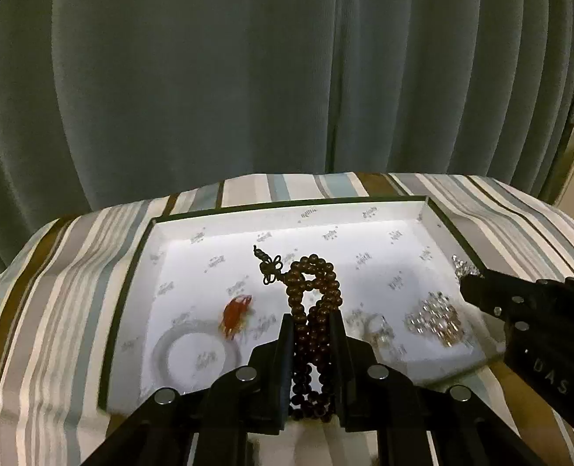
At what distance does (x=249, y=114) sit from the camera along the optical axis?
1.813ft

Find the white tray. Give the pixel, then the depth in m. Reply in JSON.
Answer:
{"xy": [353, 220], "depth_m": 0.306}

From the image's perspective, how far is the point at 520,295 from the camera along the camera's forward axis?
98mm

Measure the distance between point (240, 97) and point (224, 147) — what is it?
4.89 inches

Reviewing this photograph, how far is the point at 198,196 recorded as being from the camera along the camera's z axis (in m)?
0.397

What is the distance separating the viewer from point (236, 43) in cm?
44.6

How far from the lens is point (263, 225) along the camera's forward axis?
297mm

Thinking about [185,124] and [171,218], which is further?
[185,124]

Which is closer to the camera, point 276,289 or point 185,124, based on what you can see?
point 276,289

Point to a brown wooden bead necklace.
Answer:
(313, 286)

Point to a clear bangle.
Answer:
[197, 349]

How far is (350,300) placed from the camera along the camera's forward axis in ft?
0.738

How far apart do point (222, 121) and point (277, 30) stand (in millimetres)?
235

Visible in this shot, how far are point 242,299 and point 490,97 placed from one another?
93.1cm

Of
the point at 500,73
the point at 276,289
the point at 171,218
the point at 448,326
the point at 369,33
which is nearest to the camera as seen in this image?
the point at 448,326

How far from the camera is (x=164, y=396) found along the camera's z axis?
6.1 cm

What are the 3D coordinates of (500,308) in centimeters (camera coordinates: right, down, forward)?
(11.3, 3.8, 10.5)

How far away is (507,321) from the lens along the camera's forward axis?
83mm

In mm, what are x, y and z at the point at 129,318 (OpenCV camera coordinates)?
(-137, 69, 192)

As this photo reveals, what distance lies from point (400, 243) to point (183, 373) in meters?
0.252

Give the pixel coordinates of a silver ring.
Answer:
[379,329]
